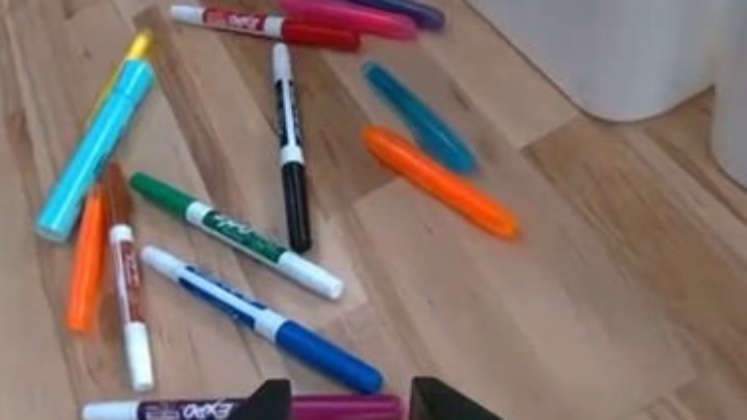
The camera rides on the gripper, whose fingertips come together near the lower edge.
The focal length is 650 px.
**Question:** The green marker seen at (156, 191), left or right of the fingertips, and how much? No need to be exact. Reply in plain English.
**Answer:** The left/right gap between the gripper fingers and the green marker measures 0.08 metres left.

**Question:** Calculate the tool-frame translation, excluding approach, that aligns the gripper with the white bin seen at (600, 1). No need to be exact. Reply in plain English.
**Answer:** The alignment correction needed for the white bin seen at (600, 1) in the gripper's own frame is 0.09 metres right and 0.07 metres up.

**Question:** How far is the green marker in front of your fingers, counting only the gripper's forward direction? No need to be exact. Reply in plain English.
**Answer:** In the pointing direction, the distance still to close between the jaws and the green marker is 0.23 metres.

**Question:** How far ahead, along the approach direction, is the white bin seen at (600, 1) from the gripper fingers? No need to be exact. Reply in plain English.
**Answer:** Along where the gripper points, the separation between its tips and the white bin seen at (600, 1) is 0.14 metres.

